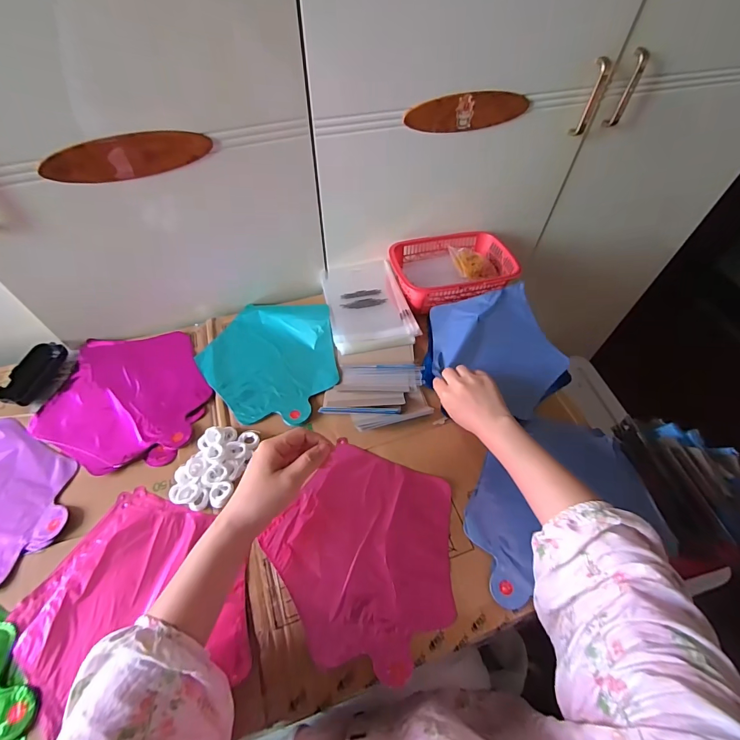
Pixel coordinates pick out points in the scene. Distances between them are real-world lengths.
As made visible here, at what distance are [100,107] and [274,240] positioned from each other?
54.4cm

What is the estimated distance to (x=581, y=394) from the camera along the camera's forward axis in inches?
45.25

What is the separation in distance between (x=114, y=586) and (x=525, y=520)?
50.6cm

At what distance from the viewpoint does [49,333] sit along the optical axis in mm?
629

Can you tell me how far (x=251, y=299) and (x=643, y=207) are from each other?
1091 mm

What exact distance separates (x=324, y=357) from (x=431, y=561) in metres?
0.336

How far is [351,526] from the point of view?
493 mm

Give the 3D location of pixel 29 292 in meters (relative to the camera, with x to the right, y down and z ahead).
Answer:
(-0.507, -0.115, 0.572)

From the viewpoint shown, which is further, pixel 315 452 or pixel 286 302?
pixel 286 302

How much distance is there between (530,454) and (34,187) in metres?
0.711

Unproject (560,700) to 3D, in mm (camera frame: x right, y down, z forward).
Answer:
(178, 309, 359)

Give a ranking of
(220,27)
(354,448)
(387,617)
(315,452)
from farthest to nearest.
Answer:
(220,27)
(354,448)
(387,617)
(315,452)

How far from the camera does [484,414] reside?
19.71 inches

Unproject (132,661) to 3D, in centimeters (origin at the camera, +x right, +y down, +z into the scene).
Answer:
(-18.4, 22.5, 29.7)

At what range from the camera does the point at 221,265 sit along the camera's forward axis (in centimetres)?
68.0

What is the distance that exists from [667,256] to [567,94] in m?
0.725

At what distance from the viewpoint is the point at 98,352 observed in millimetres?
656

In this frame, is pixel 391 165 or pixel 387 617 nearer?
pixel 387 617

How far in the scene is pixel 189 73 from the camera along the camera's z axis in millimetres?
881

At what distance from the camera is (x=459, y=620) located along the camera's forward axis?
17.41 inches

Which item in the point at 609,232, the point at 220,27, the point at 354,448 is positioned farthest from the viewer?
the point at 609,232

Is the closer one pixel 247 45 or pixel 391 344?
pixel 391 344

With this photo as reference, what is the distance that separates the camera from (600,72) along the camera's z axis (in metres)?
0.561
